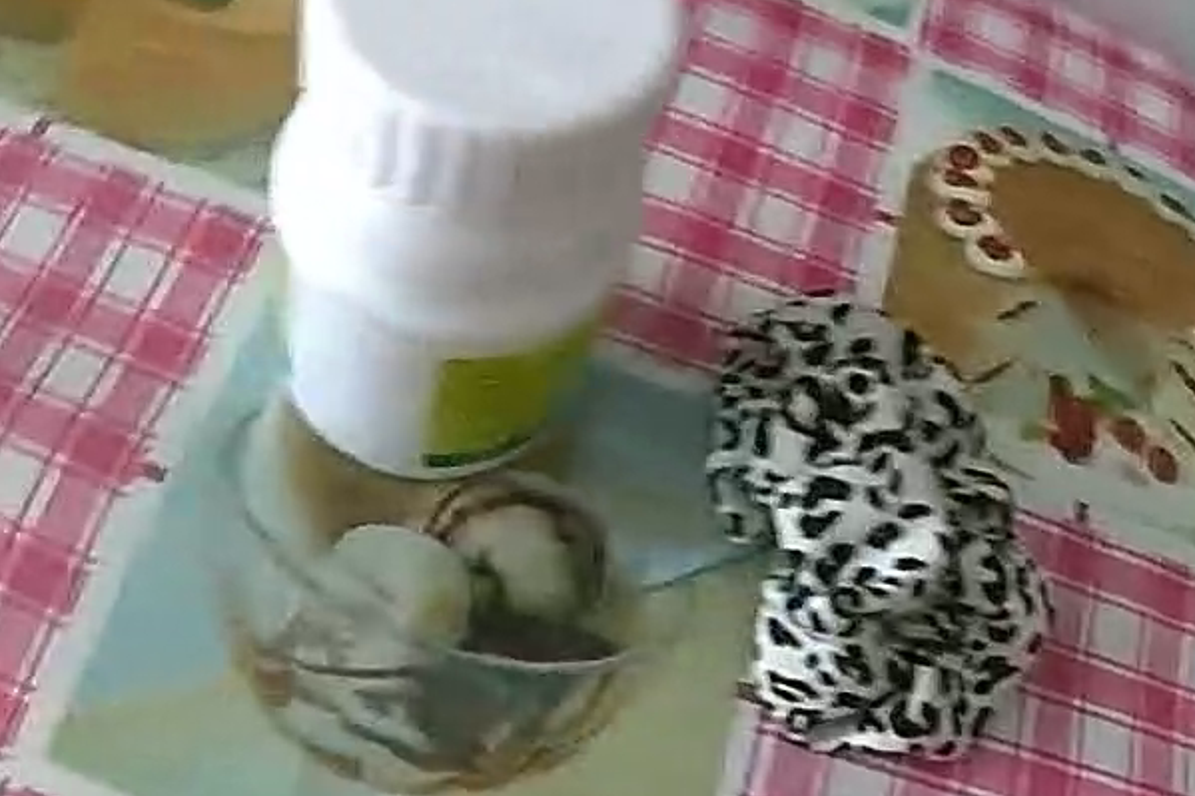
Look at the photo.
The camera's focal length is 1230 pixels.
Question: Between the white pill bottle at x=489, y=40 and the black-and-white leopard scrunchie at x=900, y=597, how far is it?
1. 8.3 inches
2. 4.4 inches
3. 15.6 inches
4. 29.5 inches
Answer: 2. 4.4 inches

Question: Along whichever side is longest, how long is the black-and-white leopard scrunchie?
1. 5.0 inches
2. 2.4 inches
3. 3.5 inches
Answer: 3. 3.5 inches

Question: Figure out whether the black-and-white leopard scrunchie or the white pill bottle is nearer the camera.
1. the black-and-white leopard scrunchie
2. the white pill bottle
Answer: 2. the white pill bottle

